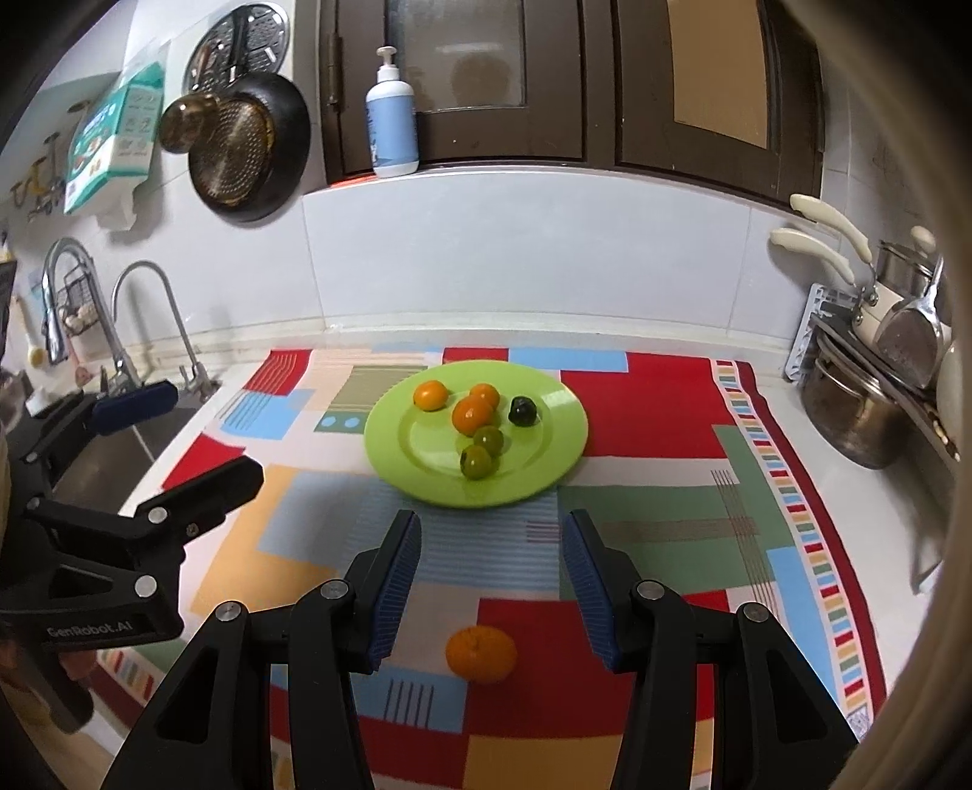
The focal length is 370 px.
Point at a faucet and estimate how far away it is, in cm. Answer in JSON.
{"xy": [200, 382], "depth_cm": 46.3}
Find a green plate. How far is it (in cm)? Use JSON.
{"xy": [413, 448], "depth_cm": 35.4}
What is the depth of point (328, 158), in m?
0.403
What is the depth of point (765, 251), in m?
0.365
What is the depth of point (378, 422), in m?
0.365
